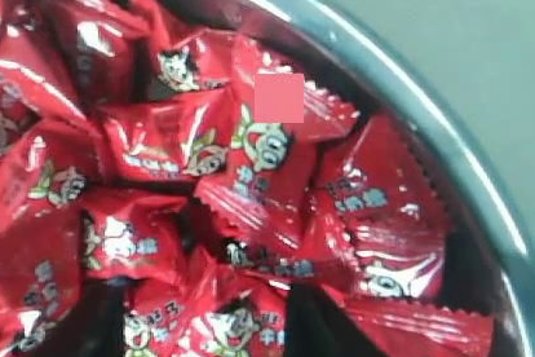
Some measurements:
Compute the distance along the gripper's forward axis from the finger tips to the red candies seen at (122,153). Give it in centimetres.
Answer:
About 4.5 centimetres.
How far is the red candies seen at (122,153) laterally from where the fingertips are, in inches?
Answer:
Left by 0.8 inches.
